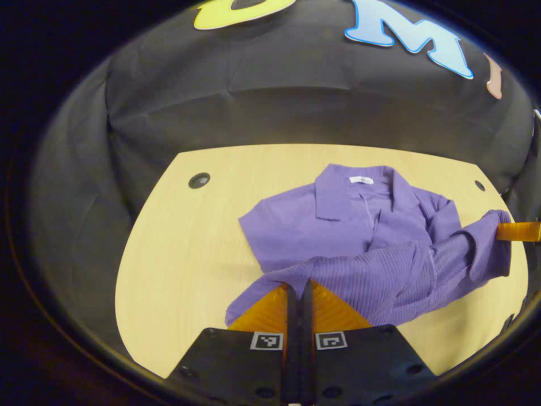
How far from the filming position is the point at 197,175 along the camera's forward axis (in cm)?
43.5

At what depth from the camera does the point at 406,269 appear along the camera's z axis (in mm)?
128

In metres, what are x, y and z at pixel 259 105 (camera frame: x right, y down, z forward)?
(-0.039, -0.287, 0.409)

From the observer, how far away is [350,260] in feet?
0.467

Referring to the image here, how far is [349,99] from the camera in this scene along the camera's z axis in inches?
13.47

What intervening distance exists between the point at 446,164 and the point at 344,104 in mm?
438

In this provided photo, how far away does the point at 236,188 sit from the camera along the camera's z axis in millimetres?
382

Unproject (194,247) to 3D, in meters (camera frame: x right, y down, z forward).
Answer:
(-0.135, 0.086, 0.287)

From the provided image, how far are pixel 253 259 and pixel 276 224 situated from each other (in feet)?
0.238

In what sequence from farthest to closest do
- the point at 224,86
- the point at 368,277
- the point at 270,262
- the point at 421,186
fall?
the point at 224,86, the point at 421,186, the point at 270,262, the point at 368,277

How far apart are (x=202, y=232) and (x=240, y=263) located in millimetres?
103

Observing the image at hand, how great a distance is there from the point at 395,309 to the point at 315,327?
123 millimetres

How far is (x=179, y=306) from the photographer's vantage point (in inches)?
8.28

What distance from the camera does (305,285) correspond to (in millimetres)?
131

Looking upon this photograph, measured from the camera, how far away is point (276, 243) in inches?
10.18

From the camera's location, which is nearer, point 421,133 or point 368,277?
point 368,277

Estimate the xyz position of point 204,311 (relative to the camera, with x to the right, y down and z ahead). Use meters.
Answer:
(-0.104, 0.175, 0.206)

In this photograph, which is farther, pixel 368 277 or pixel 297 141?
pixel 297 141

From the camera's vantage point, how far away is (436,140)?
0.351 metres

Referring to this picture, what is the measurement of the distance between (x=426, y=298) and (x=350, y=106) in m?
0.470

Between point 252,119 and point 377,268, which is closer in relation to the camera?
point 377,268

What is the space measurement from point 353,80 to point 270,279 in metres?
0.470

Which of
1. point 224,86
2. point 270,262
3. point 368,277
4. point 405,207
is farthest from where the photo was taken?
point 224,86
